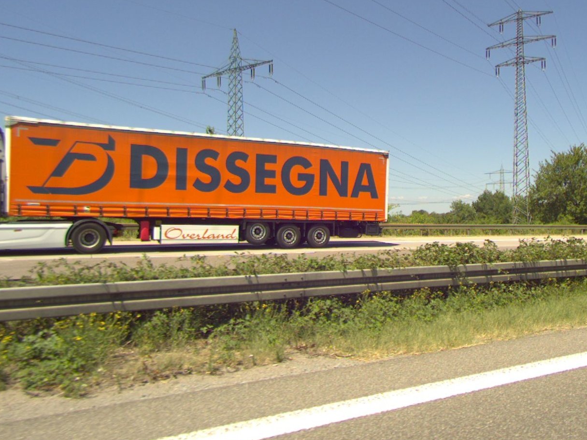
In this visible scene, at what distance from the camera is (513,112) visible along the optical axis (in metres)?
70.8

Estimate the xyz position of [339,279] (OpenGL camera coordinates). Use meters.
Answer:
(0.62, -0.77, -6.32)

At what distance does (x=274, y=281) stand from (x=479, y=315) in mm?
2689

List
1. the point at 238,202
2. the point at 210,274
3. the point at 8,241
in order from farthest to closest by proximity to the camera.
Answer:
1. the point at 238,202
2. the point at 8,241
3. the point at 210,274

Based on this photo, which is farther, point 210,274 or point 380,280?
point 380,280

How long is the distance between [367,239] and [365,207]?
2551 millimetres

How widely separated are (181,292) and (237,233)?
41.6ft

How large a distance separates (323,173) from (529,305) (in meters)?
13.3

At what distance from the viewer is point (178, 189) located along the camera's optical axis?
17104 millimetres

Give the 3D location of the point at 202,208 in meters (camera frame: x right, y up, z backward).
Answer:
(-3.19, 0.40, -17.45)

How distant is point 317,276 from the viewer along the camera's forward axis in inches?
243

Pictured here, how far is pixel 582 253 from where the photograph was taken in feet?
26.1

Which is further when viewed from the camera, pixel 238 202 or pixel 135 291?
pixel 238 202

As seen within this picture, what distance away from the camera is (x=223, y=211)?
58.2ft

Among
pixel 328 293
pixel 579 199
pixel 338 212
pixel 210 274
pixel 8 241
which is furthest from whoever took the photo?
pixel 579 199

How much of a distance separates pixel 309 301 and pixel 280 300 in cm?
37

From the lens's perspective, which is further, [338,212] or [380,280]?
[338,212]

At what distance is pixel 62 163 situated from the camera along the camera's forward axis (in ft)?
51.4

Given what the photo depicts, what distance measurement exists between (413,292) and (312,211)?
1240cm

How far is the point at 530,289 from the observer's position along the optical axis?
7532 mm

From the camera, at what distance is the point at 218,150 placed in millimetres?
17597

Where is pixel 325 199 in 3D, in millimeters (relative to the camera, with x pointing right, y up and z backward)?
(1349, 816, -19330)

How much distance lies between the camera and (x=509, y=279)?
25.0ft
